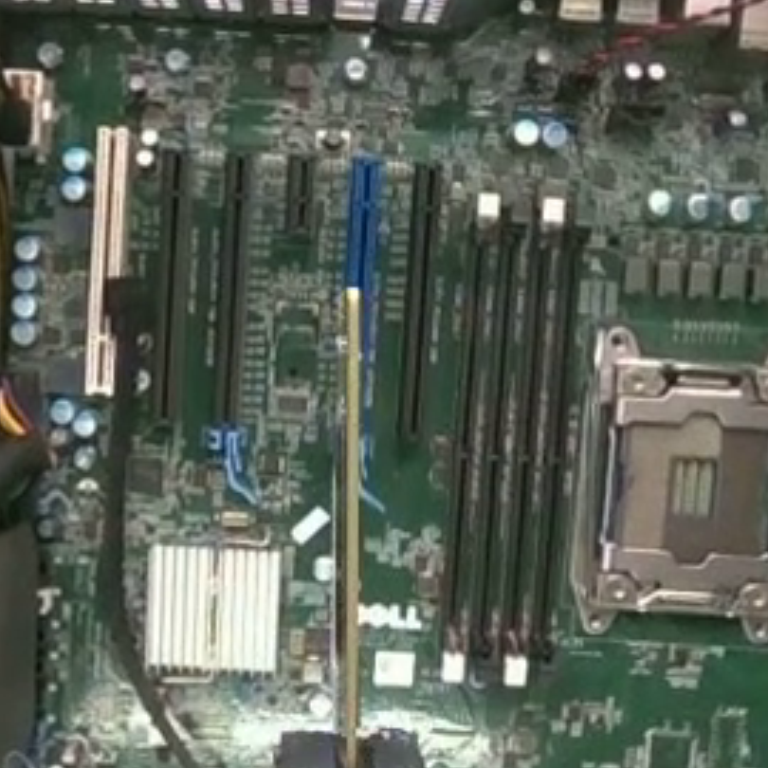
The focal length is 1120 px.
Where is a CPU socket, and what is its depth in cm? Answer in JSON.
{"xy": [689, 502], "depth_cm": 37.2}
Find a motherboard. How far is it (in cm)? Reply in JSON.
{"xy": [667, 274], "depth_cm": 36.3}
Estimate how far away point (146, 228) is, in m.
0.370
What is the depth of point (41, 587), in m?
0.380
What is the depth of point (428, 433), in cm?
37.4
